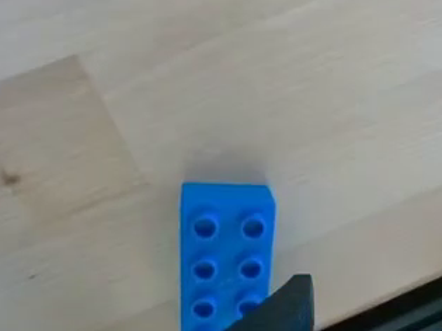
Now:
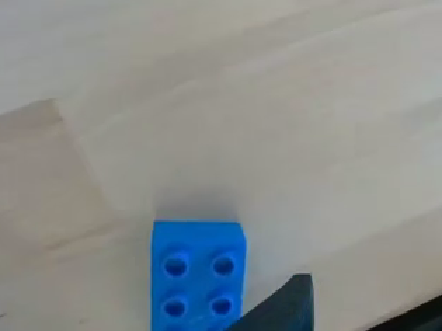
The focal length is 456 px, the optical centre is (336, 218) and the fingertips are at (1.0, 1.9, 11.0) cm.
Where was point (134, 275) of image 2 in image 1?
[164, 236]
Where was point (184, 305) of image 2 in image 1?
[213, 267]
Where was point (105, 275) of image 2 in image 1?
[135, 237]
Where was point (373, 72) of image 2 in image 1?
[404, 28]
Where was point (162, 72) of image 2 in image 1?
[186, 28]
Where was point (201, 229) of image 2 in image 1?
[229, 191]
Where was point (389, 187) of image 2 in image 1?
[419, 151]
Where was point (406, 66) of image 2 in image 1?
[439, 22]
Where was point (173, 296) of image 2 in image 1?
[202, 258]
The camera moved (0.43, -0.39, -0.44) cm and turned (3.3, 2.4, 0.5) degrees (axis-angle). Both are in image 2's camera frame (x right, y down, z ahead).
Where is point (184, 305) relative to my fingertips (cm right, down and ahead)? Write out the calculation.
In image 1: (213, 267)
Lens distortion: small
With the camera's turn undone = (213, 267) rotated by (-3.3, -2.4, -0.5) degrees = (192, 296)
Parallax in y = 296 - 305 = -9 px, too small to triangulate
Estimated depth ~ 16.3 cm
Right of the camera = (x - centre x) * depth / focal length = (184 - 336) * 16.3 / 456 = -5.4 cm
Down from the camera = (y - centre y) * depth / focal length = (305 - 218) * 16.3 / 456 = 3.1 cm
Offset = (right, down, depth) - fingertips = (-5.4, 3.1, 16.3) - (1.0, 1.9, 11.0) = (-6.4, 1.2, 5.3) cm
Between the fingers? no
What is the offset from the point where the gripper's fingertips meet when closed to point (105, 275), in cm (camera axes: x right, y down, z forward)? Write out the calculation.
In image 1: (135, 237)
Lens distortion: small
With the camera's turn undone = (135, 237) rotated by (-3.3, -2.4, -0.5) degrees = (111, 266)
Parallax in y = 266 - 275 = -9 px, too small to triangulate
Estimated depth ~ 17.2 cm
Right of the camera = (x - centre x) * depth / focal length = (105 - 336) * 17.2 / 456 = -8.7 cm
Down from the camera = (y - centre y) * depth / focal length = (275 - 218) * 17.2 / 456 = 2.1 cm
Offset = (right, down, depth) - fingertips = (-8.7, 2.1, 17.2) - (1.0, 1.9, 11.0) = (-9.7, 0.2, 6.2) cm
Between the fingers? no
